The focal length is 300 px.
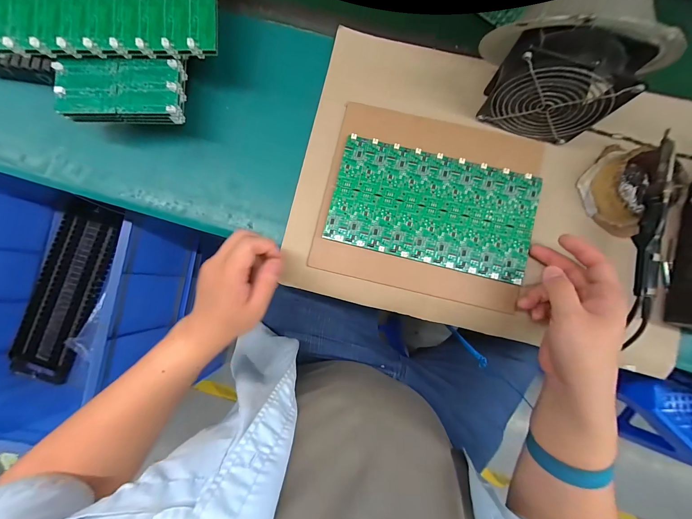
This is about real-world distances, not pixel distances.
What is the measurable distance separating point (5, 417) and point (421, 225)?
2.865ft

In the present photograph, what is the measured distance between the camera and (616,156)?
0.378 metres

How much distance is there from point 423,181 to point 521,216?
5.02 inches

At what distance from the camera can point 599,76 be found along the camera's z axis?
28.4 centimetres

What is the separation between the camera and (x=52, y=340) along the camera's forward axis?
761 millimetres

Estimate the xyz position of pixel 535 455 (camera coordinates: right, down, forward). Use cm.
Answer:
(20.4, 21.1, 32.7)

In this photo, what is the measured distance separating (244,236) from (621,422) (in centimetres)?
115.7

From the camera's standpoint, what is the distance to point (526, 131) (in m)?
0.386

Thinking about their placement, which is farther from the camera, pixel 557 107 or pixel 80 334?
pixel 80 334

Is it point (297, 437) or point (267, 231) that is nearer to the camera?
point (297, 437)

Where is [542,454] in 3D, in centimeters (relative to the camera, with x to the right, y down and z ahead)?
(20.7, 20.5, 32.0)

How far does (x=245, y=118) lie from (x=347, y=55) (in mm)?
159

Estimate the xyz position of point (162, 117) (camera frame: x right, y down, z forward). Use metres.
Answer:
(-0.217, -0.168, 0.357)

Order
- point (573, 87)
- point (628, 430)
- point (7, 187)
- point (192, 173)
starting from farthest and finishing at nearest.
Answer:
1. point (628, 430)
2. point (7, 187)
3. point (192, 173)
4. point (573, 87)

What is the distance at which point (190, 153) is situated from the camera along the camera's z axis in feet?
1.322

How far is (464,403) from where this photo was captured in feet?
1.823

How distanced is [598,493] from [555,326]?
163 millimetres

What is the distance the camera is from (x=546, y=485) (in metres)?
0.311

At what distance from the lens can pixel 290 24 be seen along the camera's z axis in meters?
0.418

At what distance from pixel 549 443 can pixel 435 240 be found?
24.4 centimetres

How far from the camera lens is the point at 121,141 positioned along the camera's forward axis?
40.4 centimetres

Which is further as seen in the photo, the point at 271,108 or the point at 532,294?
the point at 271,108

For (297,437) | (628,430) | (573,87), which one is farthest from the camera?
(628,430)
